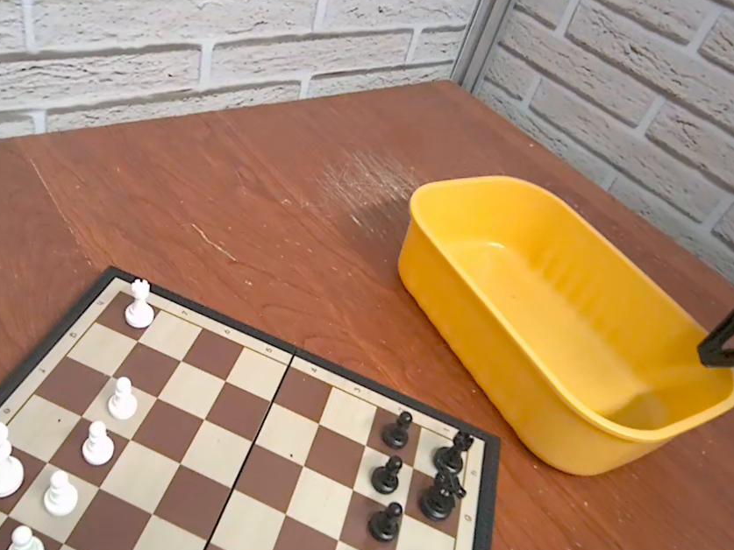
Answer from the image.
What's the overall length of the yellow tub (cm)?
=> 25.9 cm
